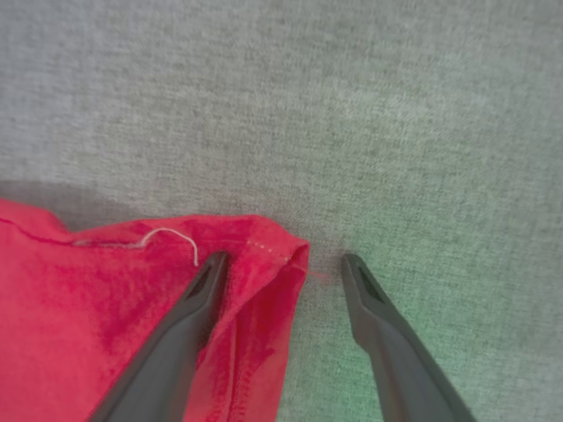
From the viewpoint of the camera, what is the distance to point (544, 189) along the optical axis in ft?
0.296

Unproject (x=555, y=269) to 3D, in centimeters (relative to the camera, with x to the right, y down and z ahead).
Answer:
(9.1, 2.0, 9.3)

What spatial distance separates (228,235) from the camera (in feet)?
0.293

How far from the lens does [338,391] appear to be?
3.97 inches

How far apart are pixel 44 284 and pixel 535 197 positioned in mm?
159

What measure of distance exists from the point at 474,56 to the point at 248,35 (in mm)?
69

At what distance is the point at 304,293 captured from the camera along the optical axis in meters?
0.095

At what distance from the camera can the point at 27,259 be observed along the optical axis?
0.287ft

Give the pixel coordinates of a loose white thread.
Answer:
(196, 252)

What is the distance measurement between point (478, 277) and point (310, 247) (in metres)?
0.057

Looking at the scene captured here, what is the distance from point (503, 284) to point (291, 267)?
71 mm

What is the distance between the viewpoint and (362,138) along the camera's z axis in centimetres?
8.9

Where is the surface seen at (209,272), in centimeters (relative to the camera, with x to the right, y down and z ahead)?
(-2.1, 1.8, 8.4)

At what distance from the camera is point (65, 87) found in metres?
0.088

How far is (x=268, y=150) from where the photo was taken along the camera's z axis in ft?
0.292
